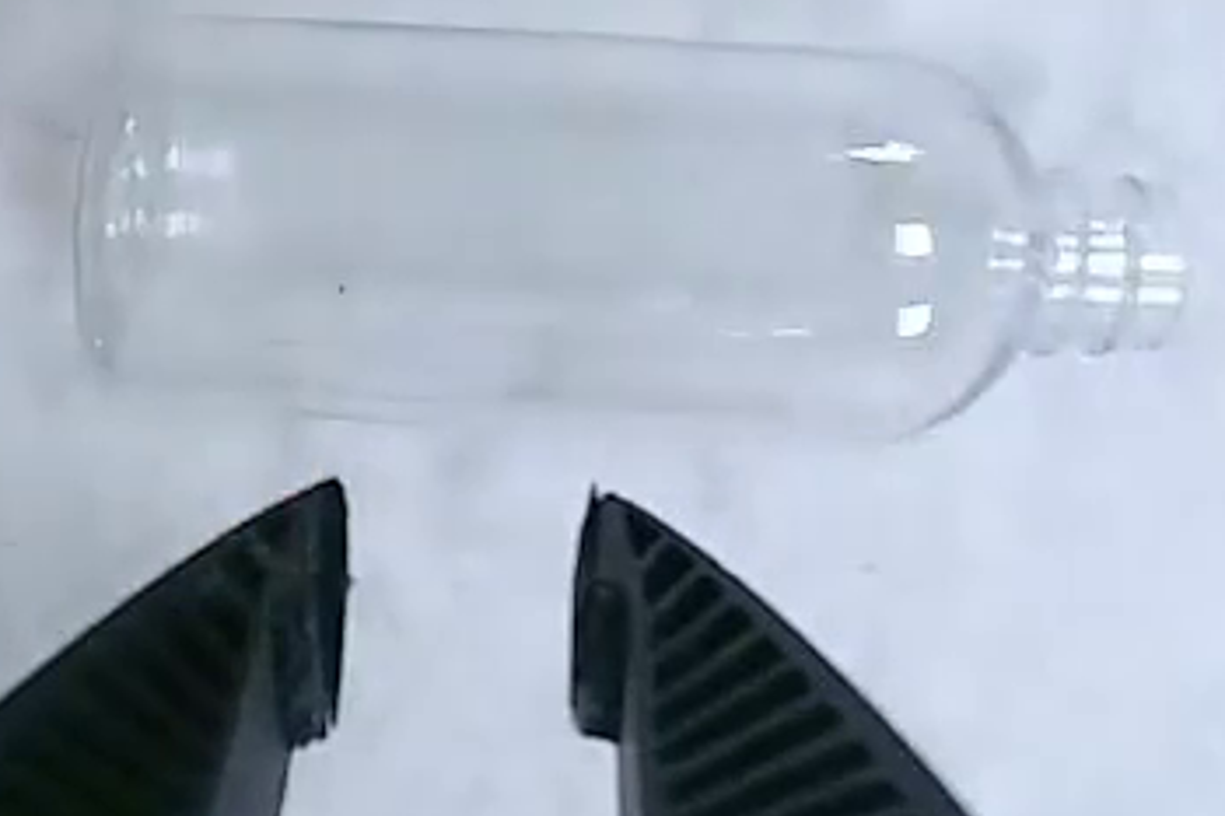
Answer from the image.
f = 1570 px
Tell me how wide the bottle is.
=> approx. 4.5 cm
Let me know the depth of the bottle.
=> approx. 19.4 cm
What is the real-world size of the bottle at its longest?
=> approx. 13.5 cm
